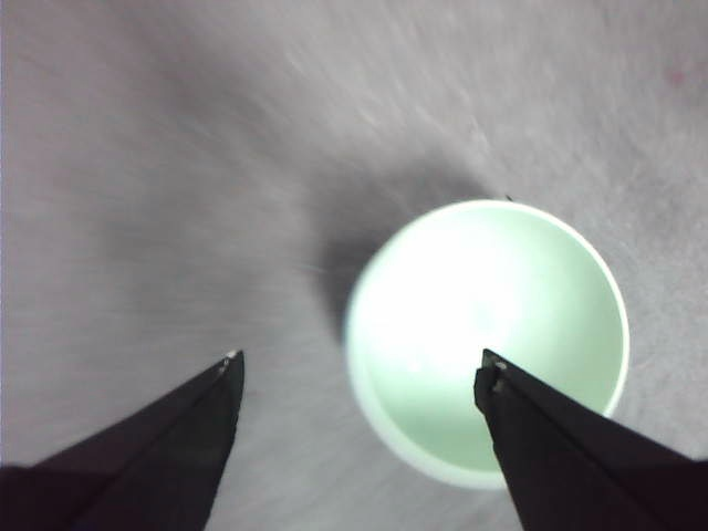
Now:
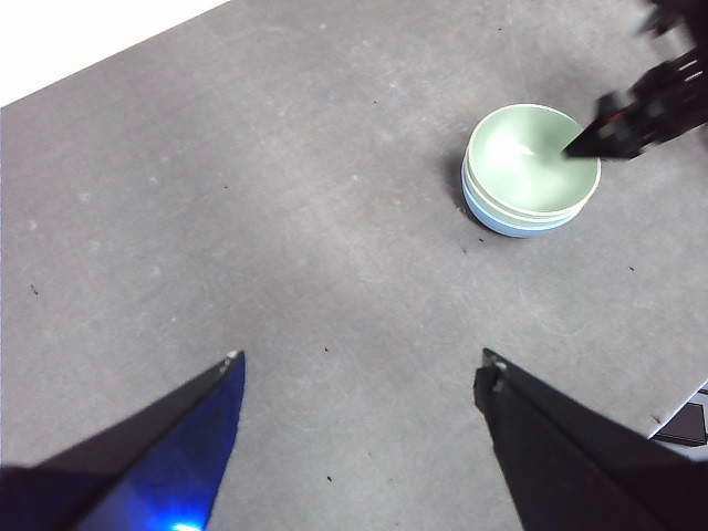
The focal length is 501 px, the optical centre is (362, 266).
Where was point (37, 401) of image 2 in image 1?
out of view
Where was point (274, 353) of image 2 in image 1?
hidden
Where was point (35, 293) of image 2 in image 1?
out of view
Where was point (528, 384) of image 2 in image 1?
on the gripper
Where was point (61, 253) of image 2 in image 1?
out of view
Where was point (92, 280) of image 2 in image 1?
out of view
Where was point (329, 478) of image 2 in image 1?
out of view
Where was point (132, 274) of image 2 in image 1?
out of view
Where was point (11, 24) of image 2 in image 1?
out of view
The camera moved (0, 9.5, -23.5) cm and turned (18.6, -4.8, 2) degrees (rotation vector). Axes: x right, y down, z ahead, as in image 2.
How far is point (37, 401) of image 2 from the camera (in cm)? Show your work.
Match in image 1: out of view, so can't triangulate
Depth by eye ≈ 50.0 cm
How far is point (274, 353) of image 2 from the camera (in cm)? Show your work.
Match in image 1: hidden, so can't triangulate
Depth by eye ≈ 52.0 cm
